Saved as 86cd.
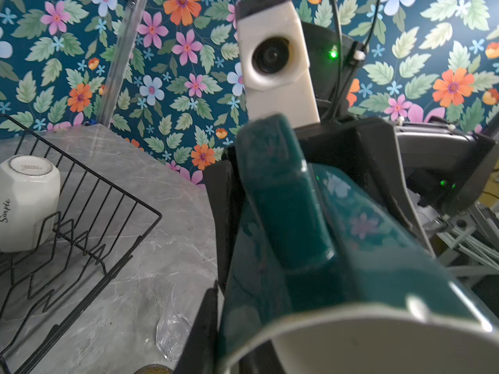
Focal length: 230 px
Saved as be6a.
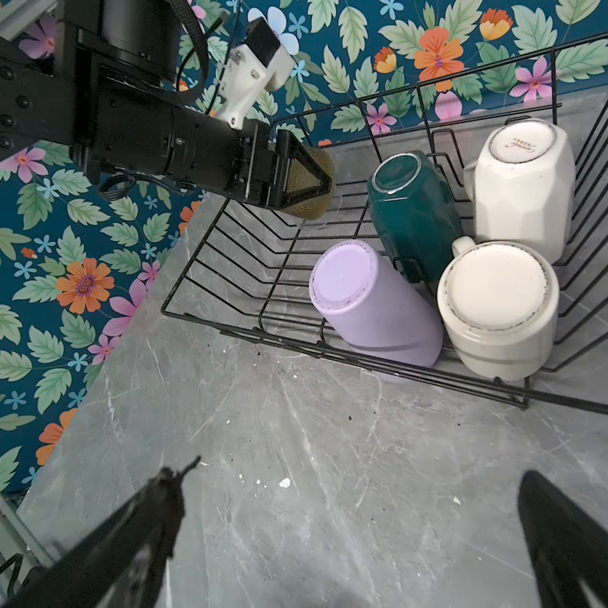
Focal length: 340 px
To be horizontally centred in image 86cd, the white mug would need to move right.
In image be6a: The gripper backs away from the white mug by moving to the left.
